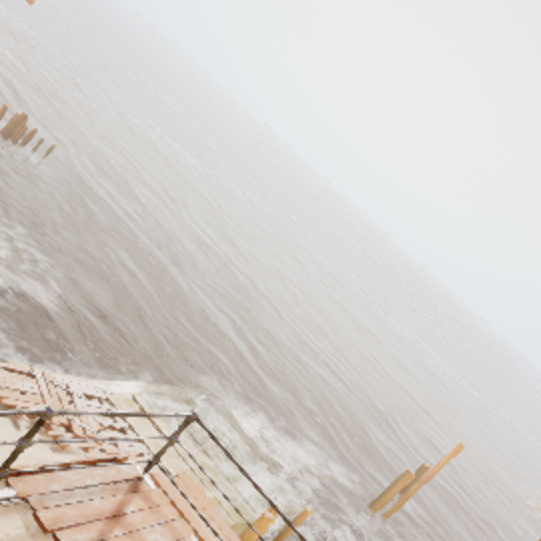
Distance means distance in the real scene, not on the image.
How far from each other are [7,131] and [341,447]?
24932mm

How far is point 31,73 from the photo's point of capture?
211ft

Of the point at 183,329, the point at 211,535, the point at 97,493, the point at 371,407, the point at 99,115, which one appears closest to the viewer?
the point at 97,493

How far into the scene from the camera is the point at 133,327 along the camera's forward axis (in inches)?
1191

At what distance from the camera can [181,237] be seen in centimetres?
5142

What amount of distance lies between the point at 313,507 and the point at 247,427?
4488mm

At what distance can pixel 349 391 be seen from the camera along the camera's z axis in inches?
1866

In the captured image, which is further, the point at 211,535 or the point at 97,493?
the point at 211,535

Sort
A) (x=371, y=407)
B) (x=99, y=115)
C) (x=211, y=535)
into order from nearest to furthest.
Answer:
(x=211, y=535) → (x=371, y=407) → (x=99, y=115)

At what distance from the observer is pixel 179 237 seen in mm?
50955

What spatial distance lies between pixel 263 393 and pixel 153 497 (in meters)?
27.8

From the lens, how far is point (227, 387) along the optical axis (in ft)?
104

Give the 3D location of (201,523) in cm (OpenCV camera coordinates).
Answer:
(-77, 288, 706)

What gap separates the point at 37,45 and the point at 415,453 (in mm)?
64266

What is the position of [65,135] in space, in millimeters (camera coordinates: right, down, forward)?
(-15387, -9914, 53051)

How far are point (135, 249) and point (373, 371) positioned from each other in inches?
1122

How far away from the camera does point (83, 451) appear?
16776 mm

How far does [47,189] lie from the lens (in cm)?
3880

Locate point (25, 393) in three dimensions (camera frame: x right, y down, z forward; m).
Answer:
(-6.19, 3.25, 16.89)

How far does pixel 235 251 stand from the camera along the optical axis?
61.6 meters

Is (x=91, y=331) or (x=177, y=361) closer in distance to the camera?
(x=91, y=331)

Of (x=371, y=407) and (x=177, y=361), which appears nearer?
(x=177, y=361)

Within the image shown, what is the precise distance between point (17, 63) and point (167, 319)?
3927 cm
